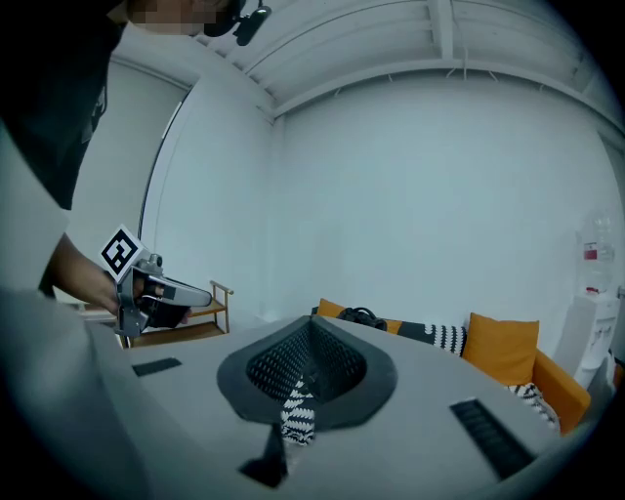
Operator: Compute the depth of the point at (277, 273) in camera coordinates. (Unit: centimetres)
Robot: About 133 centimetres.
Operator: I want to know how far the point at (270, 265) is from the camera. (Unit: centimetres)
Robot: I'd say 139 centimetres.
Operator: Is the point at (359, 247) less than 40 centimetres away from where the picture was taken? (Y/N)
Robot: N
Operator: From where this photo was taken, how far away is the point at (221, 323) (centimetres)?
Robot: Around 102 centimetres.
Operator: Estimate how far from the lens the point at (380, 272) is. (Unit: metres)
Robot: Roughly 0.91 metres.
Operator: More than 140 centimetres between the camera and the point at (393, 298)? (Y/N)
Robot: N
